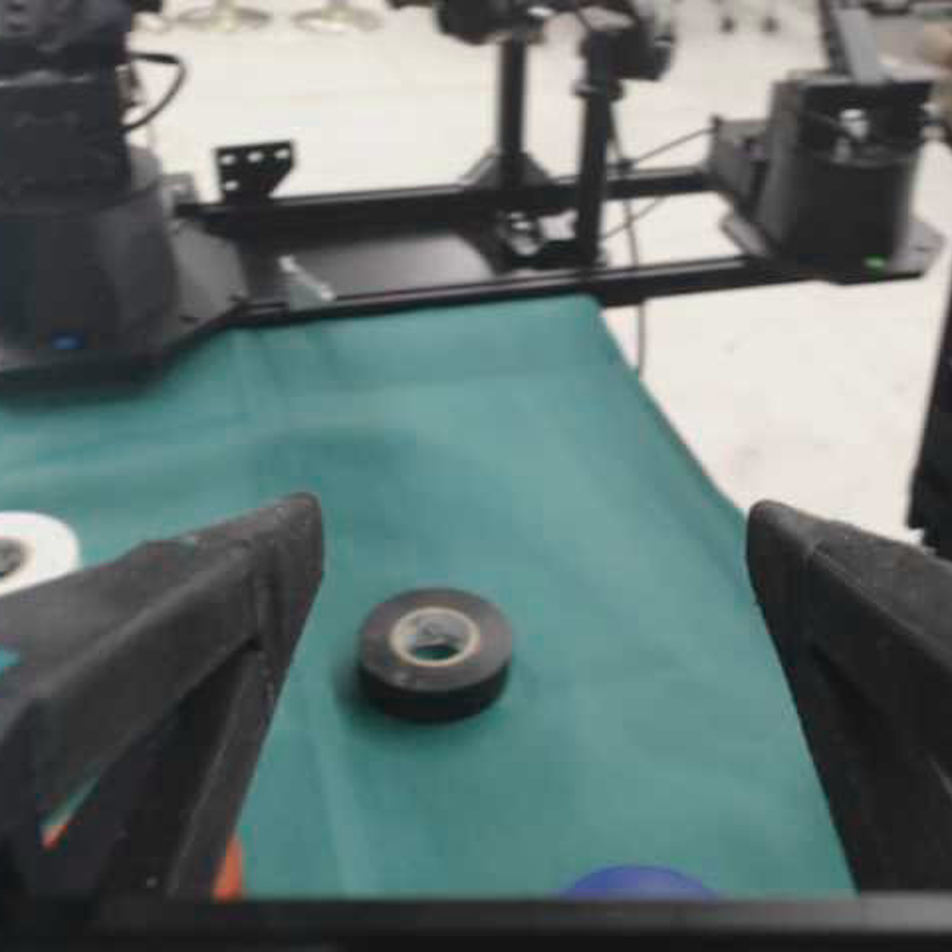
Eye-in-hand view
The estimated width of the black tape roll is 64mm.
